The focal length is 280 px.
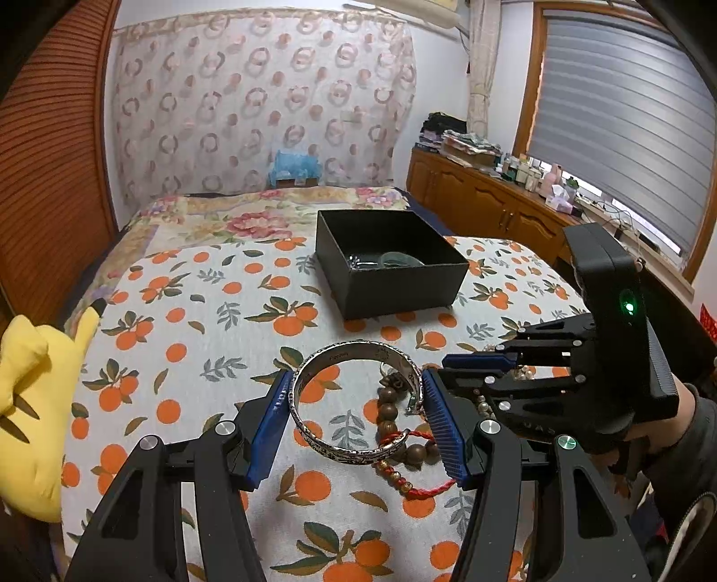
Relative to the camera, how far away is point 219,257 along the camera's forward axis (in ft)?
0.996

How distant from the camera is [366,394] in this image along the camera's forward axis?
19.9 cm

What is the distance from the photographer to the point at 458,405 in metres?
0.089

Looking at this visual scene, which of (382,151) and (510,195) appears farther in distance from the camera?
(382,151)

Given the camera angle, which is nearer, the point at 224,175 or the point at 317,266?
the point at 317,266

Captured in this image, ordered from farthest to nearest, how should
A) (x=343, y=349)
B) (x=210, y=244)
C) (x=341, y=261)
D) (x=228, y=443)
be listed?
(x=210, y=244) > (x=341, y=261) > (x=343, y=349) > (x=228, y=443)

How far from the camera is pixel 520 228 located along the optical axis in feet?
4.216

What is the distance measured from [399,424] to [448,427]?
112mm

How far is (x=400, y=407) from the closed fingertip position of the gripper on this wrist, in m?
0.081

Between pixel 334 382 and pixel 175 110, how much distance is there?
212.8 cm

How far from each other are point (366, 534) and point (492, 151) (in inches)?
80.27

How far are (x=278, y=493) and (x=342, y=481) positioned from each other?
41 millimetres

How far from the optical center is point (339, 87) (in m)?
1.557

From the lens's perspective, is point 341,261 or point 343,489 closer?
point 343,489

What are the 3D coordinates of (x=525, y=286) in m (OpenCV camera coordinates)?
(0.250, -0.027, 0.356)

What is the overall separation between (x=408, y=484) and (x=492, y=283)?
11.46 inches

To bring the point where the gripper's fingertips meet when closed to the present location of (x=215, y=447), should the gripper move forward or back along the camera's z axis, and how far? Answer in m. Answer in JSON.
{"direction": "back", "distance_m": 0.066}

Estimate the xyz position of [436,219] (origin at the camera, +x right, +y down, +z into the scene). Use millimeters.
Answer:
(392, -427, 1299)

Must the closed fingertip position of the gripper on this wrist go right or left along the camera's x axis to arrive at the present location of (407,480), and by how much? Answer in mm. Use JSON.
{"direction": "right", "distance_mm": 32}

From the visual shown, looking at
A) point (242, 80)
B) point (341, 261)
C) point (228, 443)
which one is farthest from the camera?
point (242, 80)

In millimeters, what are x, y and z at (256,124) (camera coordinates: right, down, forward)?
(-719, -1282, 1559)

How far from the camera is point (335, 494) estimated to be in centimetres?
13.9

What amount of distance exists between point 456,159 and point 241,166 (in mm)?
1549

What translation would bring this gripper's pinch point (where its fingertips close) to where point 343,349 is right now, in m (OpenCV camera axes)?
(-0.007, -0.013, 0.002)

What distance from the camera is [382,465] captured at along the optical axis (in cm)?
15.4

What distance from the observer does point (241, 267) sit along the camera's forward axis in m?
0.298

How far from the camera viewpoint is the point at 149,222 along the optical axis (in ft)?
2.952
